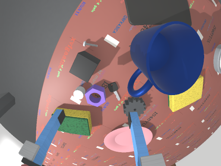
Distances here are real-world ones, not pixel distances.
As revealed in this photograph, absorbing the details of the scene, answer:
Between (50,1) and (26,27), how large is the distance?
49.9cm

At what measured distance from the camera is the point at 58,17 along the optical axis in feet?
2.812

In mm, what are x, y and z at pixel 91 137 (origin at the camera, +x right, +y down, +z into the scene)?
(-62, 174, 281)

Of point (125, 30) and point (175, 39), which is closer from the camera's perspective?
point (175, 39)

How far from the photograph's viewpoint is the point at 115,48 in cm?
17.6

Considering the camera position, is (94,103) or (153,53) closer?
(153,53)

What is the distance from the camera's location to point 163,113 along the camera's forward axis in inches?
9.33

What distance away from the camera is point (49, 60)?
41.81 inches

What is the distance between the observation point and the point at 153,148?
0.317m

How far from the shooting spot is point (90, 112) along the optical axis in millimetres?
237

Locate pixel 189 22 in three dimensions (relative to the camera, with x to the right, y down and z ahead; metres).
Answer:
(0.169, -0.129, 0.135)

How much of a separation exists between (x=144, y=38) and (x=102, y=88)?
0.130 meters

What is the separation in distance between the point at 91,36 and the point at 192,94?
25.9 cm

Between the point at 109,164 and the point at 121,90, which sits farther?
the point at 109,164

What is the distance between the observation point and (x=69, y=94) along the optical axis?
218 mm

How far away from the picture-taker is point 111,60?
7.29 inches

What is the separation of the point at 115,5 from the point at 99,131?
1.023 feet
